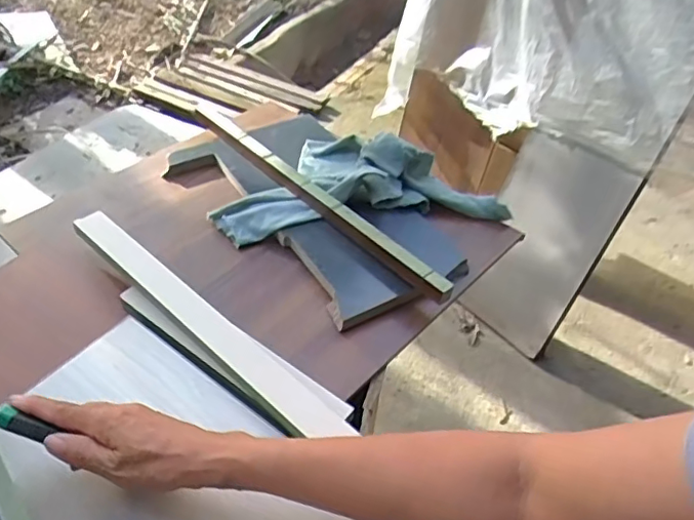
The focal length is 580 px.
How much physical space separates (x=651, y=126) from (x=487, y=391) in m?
0.634

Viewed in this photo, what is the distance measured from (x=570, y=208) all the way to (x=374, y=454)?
3.380 ft

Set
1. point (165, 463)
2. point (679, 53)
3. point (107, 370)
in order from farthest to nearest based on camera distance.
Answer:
point (679, 53) → point (107, 370) → point (165, 463)

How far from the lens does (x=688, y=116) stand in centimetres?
112.4

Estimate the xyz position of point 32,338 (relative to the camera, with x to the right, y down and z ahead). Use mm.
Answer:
(-320, 80, 579)

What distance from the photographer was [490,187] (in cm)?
163.7

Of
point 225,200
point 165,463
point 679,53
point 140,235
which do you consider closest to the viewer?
point 165,463

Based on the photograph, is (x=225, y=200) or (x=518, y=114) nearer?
(x=225, y=200)

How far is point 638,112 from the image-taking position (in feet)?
3.807

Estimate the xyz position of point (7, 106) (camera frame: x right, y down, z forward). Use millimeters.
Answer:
(-1317, -597, 2209)

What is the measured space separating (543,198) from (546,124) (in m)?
0.163

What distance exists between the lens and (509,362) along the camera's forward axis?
1.379 meters

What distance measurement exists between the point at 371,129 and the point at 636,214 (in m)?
0.978

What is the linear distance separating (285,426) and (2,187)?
1.590 meters

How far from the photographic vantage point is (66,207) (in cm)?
70.6

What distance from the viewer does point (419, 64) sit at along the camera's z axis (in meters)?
1.741

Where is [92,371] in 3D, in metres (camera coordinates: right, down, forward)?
(-0.233, 0.102, 0.525)

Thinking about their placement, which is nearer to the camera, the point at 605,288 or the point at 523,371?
the point at 523,371

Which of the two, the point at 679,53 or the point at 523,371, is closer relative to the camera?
the point at 679,53

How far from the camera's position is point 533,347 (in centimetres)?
137.0

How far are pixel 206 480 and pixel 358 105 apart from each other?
221.9 centimetres

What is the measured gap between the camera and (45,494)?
0.432m

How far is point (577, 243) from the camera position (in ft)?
4.243
